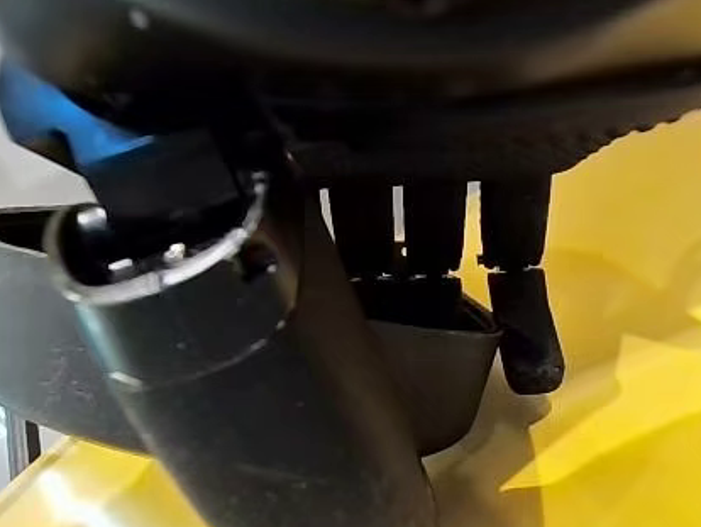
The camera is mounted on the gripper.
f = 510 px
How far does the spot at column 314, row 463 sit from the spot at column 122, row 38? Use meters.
0.051 meters

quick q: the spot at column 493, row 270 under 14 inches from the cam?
Yes

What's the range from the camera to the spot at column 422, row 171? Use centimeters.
7.5 centimeters

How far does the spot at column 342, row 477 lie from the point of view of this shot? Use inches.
2.6 inches

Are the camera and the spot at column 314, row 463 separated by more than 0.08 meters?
No

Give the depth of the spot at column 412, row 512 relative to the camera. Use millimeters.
73 millimeters

